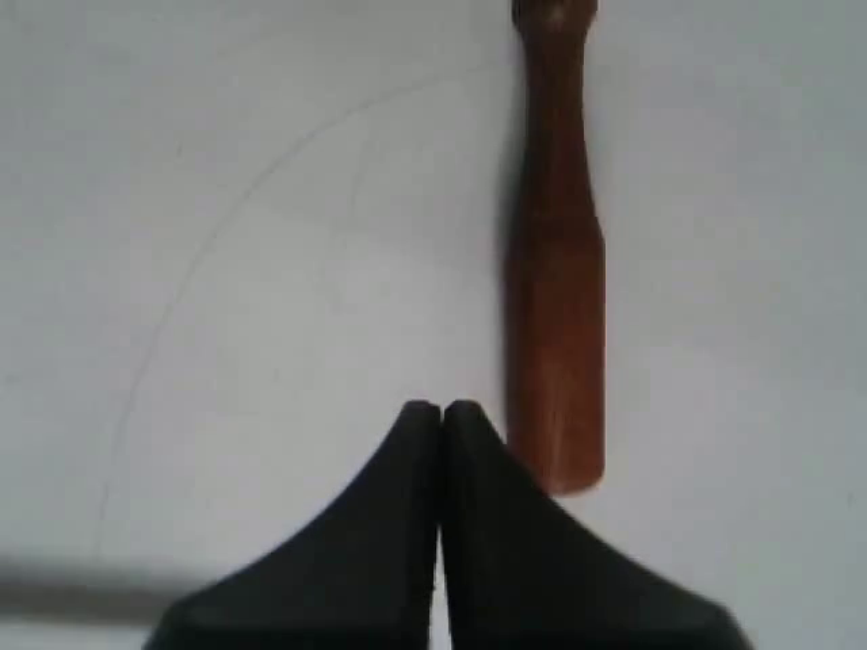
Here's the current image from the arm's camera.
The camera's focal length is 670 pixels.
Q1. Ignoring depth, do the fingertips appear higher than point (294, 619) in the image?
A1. Yes.

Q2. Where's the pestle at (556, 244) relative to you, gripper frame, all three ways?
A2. That's 0.034 m right, 0.022 m up and 0.080 m forward.

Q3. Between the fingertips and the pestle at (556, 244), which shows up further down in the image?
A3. In the image, the fingertips appear further down.

